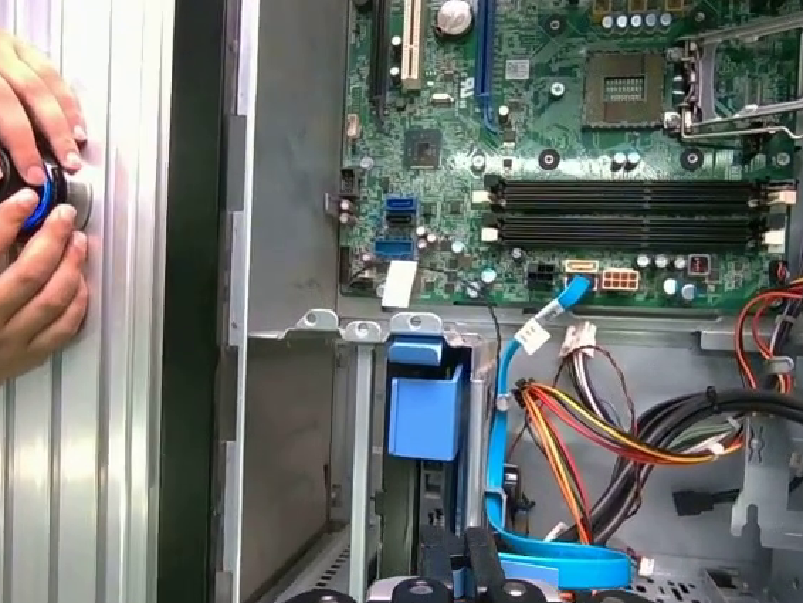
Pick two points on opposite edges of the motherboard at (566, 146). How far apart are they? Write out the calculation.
Physical size ≈ 24.6 cm
Edge pixels: (344, 141), (796, 152)
Size in pixels = √((796 - 344)² + (152 - 141)²) = 452 px
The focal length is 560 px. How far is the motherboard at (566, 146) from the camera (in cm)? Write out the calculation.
Distance = focal length · physical size / size in pixels = 560 · 24.6 / 452 = 30.5 cm
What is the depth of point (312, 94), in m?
0.294
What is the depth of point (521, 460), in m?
0.330
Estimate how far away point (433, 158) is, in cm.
32.4
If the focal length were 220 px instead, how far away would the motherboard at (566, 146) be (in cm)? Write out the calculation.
Distance = focal length · physical size / size in pixels = 220 · 24.6 / 452 = 12.0 cm
